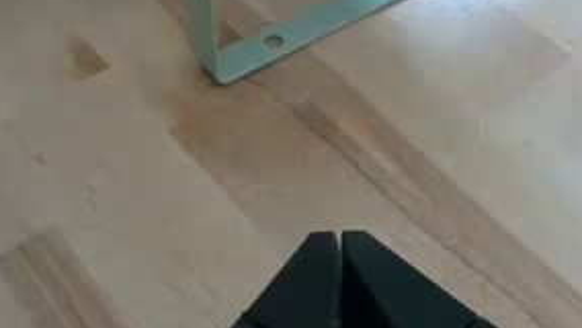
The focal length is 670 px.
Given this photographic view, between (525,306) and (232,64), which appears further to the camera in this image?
(232,64)

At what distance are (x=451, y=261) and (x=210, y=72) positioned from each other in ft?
0.328

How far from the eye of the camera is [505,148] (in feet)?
0.689

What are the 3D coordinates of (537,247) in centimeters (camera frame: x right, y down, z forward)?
(7.0, 2.4, 19.0)

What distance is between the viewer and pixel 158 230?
0.189 meters

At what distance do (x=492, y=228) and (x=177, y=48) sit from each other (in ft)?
0.396

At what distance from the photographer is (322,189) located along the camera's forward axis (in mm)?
199

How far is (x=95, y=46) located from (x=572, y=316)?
0.173 meters

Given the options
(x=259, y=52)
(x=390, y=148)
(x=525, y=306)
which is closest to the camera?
(x=525, y=306)

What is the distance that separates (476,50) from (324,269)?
0.167m

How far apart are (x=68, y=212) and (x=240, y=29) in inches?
3.53

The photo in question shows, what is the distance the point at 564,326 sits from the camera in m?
0.176

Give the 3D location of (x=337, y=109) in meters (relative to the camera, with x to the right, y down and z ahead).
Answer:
(0.015, -0.018, 0.217)

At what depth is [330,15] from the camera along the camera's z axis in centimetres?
24.3

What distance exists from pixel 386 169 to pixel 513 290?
51 mm

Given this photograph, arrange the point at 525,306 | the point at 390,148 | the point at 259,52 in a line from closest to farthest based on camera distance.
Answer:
the point at 525,306, the point at 390,148, the point at 259,52

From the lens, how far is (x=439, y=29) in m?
0.242

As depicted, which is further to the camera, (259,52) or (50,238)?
(259,52)

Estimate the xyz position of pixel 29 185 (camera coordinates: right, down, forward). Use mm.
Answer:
(-77, 6, 196)

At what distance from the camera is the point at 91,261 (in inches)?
7.17

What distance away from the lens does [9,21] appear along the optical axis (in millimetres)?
236

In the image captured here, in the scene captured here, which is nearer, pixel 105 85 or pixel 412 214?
pixel 412 214

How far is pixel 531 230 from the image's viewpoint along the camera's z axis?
19.3 cm
